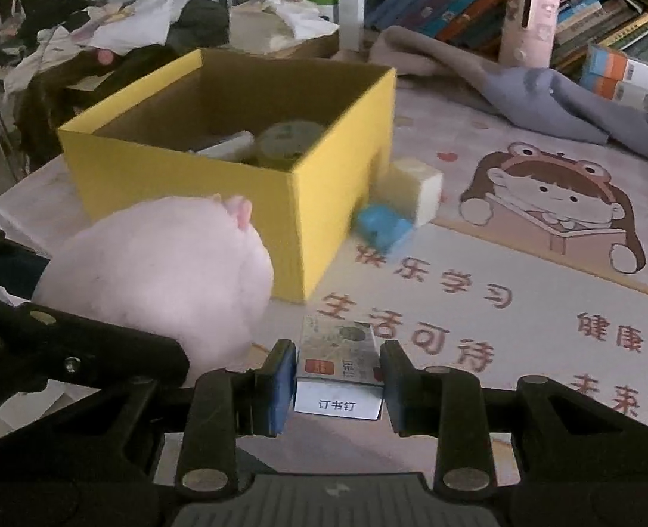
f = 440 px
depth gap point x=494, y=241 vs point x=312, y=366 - 25.6 cm
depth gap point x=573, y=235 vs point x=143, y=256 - 26.2 cm
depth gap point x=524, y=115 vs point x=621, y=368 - 25.8 cm
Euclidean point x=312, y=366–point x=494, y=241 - 30.7 cm
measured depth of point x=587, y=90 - 53.5 cm
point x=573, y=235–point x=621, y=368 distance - 15.9 cm
